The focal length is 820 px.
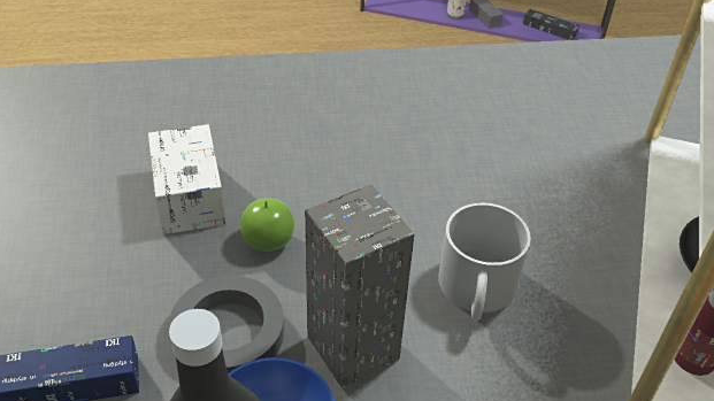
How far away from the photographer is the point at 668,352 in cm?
69.6

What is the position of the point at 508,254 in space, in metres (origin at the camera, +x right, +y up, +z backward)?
(0.169, -0.060, -0.913)

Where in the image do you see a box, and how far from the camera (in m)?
(357, 283), 0.702 m

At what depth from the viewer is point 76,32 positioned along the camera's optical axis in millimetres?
2719

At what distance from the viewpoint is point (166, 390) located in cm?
80.1

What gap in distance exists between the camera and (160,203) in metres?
0.91

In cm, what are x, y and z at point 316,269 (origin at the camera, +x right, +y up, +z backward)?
(-3.7, -6.3, -74.5)

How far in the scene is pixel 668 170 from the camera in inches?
40.68

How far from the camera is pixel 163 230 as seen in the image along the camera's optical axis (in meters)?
0.94

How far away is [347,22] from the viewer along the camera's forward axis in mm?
2809

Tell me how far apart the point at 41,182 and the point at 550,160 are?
638mm

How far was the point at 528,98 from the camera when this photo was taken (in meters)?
1.15
